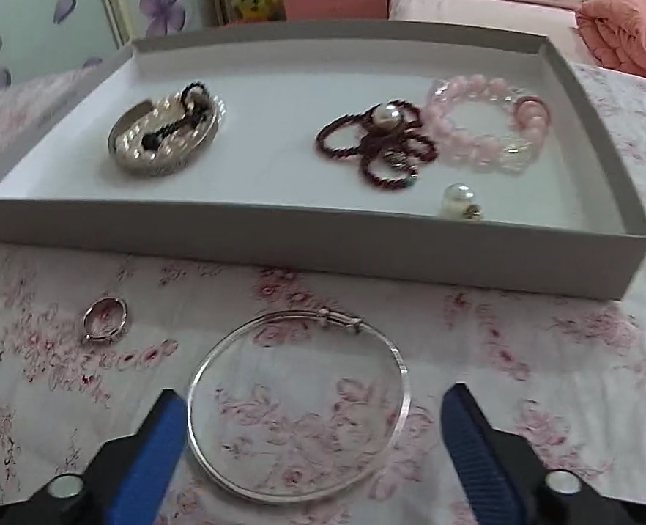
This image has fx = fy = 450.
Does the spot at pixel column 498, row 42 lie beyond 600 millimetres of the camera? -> No.
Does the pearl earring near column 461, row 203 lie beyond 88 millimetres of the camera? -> Yes.
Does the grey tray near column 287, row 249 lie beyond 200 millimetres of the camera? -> No.
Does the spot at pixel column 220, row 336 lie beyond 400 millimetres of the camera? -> No.
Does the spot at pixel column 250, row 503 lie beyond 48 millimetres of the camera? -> Yes.
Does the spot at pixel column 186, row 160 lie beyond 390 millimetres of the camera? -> No.
